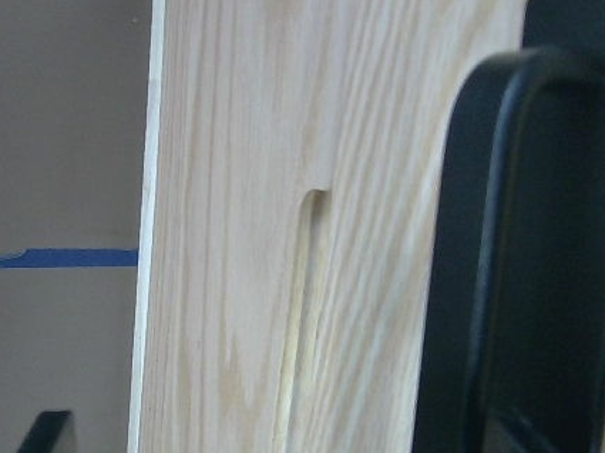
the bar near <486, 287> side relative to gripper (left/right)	right
